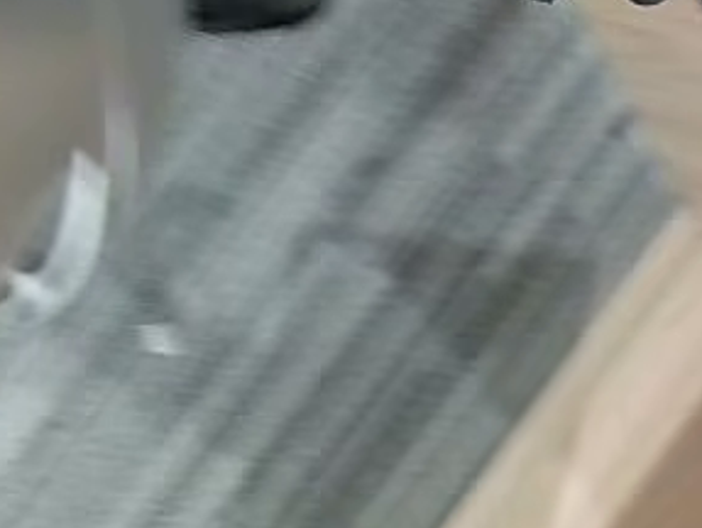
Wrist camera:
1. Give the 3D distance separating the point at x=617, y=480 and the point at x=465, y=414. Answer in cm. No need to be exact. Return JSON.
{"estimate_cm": 15}
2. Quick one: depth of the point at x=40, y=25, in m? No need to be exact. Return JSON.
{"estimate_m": 0.18}
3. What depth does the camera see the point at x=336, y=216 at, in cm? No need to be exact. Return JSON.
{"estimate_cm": 65}
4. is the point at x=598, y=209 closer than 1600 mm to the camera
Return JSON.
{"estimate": true}
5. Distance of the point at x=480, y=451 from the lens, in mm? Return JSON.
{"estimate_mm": 753}
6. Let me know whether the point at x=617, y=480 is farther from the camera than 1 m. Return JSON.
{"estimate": false}
